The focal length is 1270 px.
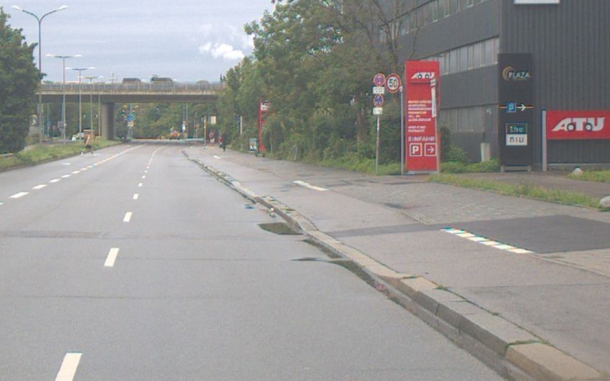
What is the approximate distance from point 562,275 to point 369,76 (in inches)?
1549

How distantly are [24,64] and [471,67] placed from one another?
27.4 meters

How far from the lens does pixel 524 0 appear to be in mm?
42626

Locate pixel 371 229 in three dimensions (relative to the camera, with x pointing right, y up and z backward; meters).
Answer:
(1.08, -0.60, -21.07)

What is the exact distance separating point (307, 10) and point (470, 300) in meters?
45.1

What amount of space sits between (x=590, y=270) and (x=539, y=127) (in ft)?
98.4

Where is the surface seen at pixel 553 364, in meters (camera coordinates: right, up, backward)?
(1.60, -1.07, -8.47)

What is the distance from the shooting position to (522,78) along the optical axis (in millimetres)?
42475

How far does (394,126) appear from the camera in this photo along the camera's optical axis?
4541cm

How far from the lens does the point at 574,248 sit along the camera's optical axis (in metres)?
16.0

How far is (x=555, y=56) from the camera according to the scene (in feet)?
141

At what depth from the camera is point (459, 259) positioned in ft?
51.0

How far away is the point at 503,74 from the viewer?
42.3 meters

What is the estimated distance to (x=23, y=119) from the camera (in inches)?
2568

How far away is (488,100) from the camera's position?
44.6 m

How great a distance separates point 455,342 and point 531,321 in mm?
608

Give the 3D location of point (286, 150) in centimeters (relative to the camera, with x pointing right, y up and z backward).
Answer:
(-112, 227, -7528)

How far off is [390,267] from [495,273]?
192 centimetres
